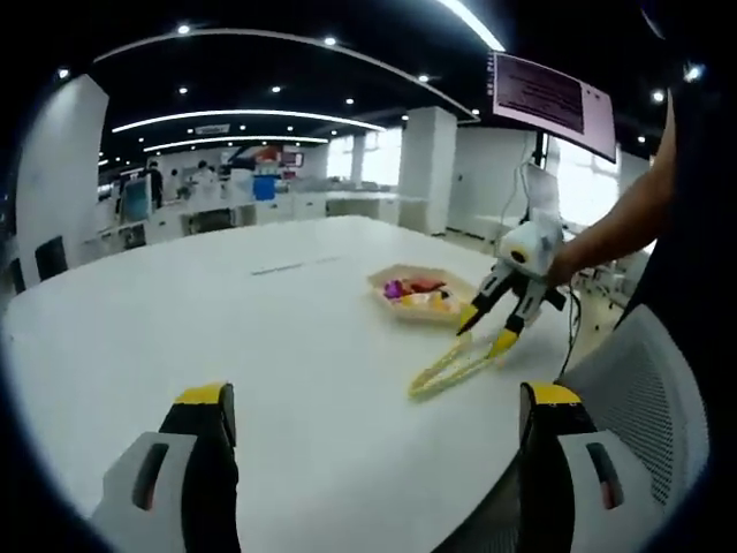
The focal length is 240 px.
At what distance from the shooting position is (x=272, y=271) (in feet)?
1.782

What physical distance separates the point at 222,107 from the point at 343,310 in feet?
17.810

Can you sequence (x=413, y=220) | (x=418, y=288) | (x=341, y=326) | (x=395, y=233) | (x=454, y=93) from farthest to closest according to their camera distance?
1. (x=413, y=220)
2. (x=454, y=93)
3. (x=395, y=233)
4. (x=418, y=288)
5. (x=341, y=326)

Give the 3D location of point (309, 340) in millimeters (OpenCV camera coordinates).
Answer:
(-96, 84, 328)

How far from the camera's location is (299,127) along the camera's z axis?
545.3cm

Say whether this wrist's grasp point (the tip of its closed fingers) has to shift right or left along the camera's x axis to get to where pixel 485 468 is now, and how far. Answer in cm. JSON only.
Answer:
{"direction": "right", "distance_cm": 10.2}

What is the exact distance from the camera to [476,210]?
4633 millimetres

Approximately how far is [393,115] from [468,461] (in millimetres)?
5941

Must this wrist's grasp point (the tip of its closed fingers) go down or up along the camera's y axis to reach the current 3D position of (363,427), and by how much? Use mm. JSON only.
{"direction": "down", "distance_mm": 92}

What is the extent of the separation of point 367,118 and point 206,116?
3.864 metres

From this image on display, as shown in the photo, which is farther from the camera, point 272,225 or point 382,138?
point 382,138

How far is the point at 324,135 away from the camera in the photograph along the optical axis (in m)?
5.812

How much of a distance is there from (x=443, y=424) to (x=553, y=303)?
230 mm

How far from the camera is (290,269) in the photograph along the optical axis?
56.7 cm

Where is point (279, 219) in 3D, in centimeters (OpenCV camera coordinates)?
(-99.7, -62.9, 229.5)

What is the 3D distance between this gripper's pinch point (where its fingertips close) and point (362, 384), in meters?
0.155

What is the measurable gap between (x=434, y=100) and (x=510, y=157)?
182.8 centimetres

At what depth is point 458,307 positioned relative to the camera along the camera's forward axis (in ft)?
1.336

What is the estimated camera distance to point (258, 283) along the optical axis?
18.60 inches

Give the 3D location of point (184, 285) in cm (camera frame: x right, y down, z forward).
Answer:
(-43.8, 0.9, 42.9)

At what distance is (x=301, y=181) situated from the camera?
3.904 metres

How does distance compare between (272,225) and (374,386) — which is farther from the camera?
(272,225)

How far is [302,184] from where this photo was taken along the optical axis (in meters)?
3.927

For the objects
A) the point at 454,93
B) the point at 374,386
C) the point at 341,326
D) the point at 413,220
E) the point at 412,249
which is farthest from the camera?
the point at 413,220

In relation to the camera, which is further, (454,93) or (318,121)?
(318,121)

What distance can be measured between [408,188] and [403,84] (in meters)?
2.072

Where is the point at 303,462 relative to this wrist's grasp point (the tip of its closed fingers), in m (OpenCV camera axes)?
(-0.061, 0.107, 0.037)
